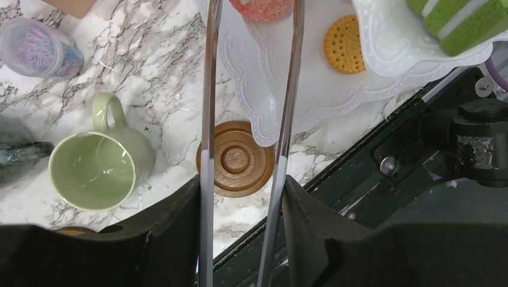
How far apart are the fingertips and the green layered cake @ x=464, y=22?

Approximately 11.7 centimeters.

how far away is the brown coaster @ x=244, y=159 from the camera in this shot

Approximately 36.6 centimeters.

Question for the scene: gripper goes 20 centimeters ahead in its facing direction — is the round yellow cookie @ x=342, y=48 still beyond it? Answer yes or no.

No.

Which is nearer to the fingers' tips: the white plate @ x=399, y=46 or the pale green mug @ x=103, y=158?

The white plate.

Distance of the orange-red treat @ x=275, y=11 from the gripper fingertips?

Approximately 13.6 centimeters.

Please say if the round yellow cookie @ x=342, y=48 is on the left or right of the tool.

Right.

